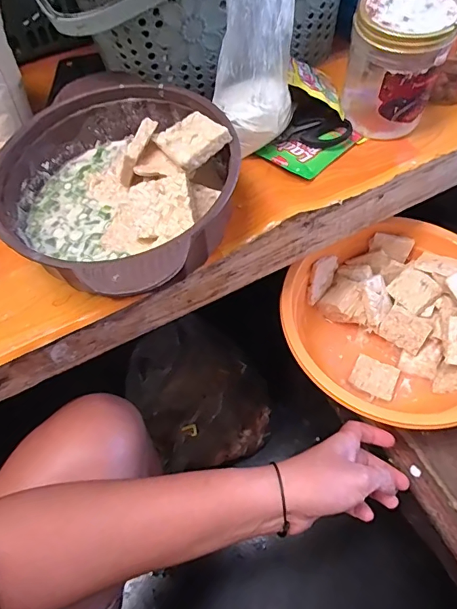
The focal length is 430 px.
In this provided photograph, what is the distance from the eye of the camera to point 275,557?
812 mm

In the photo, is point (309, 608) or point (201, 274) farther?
point (309, 608)

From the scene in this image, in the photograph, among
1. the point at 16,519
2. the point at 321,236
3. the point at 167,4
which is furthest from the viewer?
the point at 321,236

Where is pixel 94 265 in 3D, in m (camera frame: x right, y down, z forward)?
(-0.095, -0.028, 0.304)

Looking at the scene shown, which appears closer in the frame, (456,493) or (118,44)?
(118,44)

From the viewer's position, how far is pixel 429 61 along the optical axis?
0.36 metres

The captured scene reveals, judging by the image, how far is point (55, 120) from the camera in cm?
40.5

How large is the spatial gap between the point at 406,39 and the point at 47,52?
0.50 m

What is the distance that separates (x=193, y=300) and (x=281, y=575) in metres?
0.63

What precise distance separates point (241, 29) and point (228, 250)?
0.19m

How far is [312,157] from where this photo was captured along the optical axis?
1.425ft

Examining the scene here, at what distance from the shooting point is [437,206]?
0.80m

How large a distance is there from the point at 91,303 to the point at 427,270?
0.41m

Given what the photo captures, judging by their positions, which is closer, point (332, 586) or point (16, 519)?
point (16, 519)

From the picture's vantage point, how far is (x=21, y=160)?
393 millimetres

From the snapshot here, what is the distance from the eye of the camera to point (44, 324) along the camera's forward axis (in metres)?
0.38

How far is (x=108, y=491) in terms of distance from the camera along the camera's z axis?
345mm

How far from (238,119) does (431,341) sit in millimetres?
355

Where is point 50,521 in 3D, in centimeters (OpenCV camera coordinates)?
(-13.0, 15.7, 32.2)

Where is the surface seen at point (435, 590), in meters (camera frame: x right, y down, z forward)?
(0.348, 0.477, 0.728)

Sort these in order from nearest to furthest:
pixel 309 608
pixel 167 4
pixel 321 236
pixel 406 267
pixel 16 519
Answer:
pixel 16 519, pixel 167 4, pixel 321 236, pixel 406 267, pixel 309 608

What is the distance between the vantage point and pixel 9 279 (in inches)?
15.99

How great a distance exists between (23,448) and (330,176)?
0.40 m
